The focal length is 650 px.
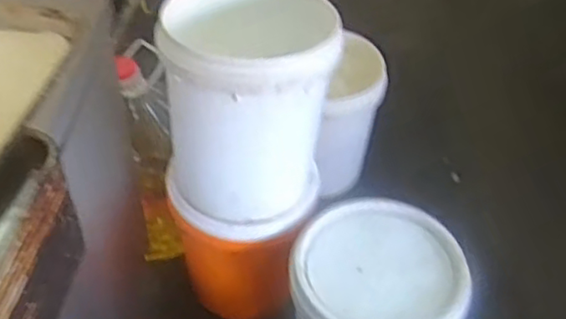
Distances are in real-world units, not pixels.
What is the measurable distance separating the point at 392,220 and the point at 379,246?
6.1 cm

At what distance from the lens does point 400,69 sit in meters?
1.938

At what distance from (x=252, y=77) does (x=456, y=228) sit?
3.235 feet

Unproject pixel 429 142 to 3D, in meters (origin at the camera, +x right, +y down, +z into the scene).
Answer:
(0.396, -0.046, 1.841)

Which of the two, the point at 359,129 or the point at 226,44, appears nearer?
the point at 226,44

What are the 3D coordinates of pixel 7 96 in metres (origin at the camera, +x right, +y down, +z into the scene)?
(-0.252, -0.058, 0.577)

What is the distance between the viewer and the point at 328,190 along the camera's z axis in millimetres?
1745

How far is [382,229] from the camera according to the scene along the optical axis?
1.256m

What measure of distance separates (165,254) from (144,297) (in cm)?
27.5

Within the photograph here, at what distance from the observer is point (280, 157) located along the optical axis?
3.833 feet

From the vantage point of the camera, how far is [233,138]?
1099mm

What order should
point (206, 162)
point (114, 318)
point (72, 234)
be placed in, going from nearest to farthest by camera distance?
point (72, 234), point (206, 162), point (114, 318)

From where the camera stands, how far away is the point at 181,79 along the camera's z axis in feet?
3.458

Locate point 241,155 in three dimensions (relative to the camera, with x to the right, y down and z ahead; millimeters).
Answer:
(-73, -7, 1128)

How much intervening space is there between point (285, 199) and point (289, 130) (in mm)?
176

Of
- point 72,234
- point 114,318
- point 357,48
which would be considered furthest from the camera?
point 357,48

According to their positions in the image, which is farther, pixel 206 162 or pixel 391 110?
pixel 391 110

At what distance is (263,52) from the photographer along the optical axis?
1.209 m

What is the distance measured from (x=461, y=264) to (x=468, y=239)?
0.593 m

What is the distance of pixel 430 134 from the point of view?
6.062ft

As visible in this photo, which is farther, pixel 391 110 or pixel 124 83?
pixel 391 110

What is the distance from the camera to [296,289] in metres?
1.210

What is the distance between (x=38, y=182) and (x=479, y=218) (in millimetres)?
1370
